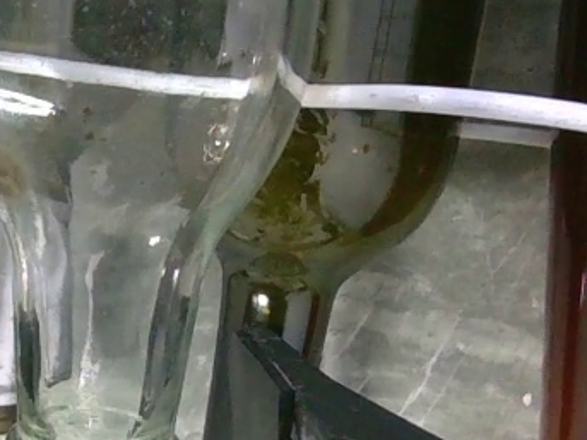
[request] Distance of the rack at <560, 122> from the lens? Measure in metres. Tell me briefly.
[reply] Looks like 0.115 m.
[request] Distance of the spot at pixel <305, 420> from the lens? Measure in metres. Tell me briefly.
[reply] Looks like 0.093 m.
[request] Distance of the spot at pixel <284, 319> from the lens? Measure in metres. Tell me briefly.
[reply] Looks like 0.191 m.
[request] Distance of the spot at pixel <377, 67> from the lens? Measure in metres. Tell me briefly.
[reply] Looks like 0.167 m.
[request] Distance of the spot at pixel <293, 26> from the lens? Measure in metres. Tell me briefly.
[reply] Looks like 0.107 m.
